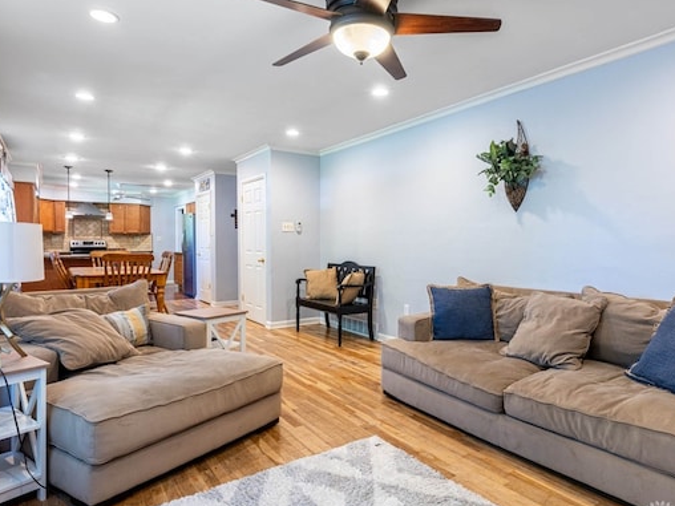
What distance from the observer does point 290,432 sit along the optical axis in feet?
8.77

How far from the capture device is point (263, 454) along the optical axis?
7.89 ft

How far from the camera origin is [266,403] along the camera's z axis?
8.78 feet

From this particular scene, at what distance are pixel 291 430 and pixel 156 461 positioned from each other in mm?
839

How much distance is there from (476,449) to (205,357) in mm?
1697

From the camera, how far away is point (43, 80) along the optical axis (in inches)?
136

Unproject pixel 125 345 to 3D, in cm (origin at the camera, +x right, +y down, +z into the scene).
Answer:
(-132, 58, 275)

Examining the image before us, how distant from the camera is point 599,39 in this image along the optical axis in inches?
103

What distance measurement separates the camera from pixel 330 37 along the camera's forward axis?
7.00 feet

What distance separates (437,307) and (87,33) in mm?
2926

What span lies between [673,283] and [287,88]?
3116mm

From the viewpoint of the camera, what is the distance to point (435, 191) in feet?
14.0

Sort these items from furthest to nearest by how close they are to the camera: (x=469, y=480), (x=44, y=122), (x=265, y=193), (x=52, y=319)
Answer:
(x=265, y=193) → (x=44, y=122) → (x=52, y=319) → (x=469, y=480)

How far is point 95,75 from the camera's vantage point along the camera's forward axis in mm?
3314

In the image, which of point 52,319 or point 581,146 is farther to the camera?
point 581,146

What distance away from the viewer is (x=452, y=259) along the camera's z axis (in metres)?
4.08

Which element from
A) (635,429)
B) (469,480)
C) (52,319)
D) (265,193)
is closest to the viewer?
(635,429)

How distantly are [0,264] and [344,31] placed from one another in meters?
1.84

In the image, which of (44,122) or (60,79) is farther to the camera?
(44,122)

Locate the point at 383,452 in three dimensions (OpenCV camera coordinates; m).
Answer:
(0.26, 1.11, 2.37)

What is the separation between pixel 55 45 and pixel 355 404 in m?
3.12

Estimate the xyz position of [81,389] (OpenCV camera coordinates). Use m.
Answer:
(-1.22, 0.65, 2.11)
